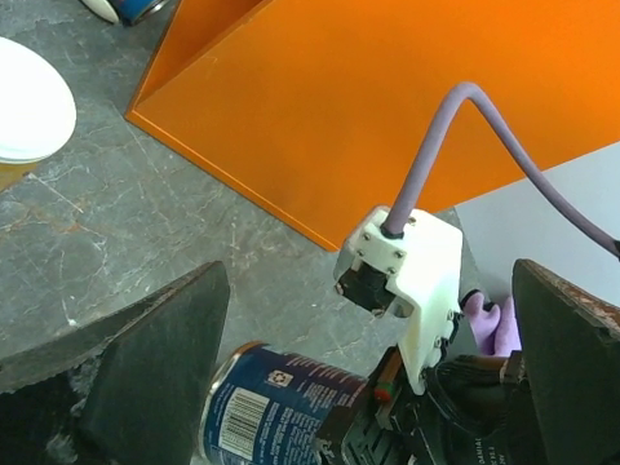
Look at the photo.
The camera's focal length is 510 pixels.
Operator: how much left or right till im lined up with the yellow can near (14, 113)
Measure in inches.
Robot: left: 6.8 inches
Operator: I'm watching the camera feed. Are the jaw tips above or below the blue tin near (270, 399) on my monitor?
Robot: above
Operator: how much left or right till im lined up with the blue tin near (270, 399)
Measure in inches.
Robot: left: 2.4 inches
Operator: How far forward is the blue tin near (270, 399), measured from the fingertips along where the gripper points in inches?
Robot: 0.9 inches
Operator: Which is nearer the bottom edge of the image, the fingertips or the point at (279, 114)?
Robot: the fingertips
